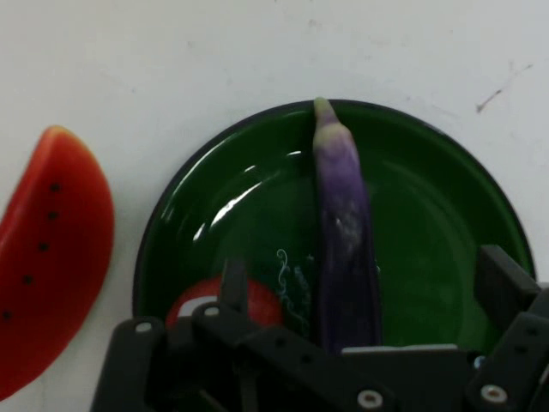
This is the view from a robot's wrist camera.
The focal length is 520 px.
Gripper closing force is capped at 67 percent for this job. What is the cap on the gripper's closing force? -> 67 percent
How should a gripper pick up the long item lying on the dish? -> Close the jaws gently across its narrow width, near the middle of its length.
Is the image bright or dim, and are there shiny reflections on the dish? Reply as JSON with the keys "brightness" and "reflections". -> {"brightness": "dim", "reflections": true}
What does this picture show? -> A black gripper is over a green plate holding a purple eggplant and a round red object, with a red watermelon slice lying to the left on a white surface.
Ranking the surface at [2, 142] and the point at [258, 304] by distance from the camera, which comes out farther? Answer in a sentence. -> Out of the surface at [2, 142] and the point at [258, 304], the one further from the camera is the surface at [2, 142].
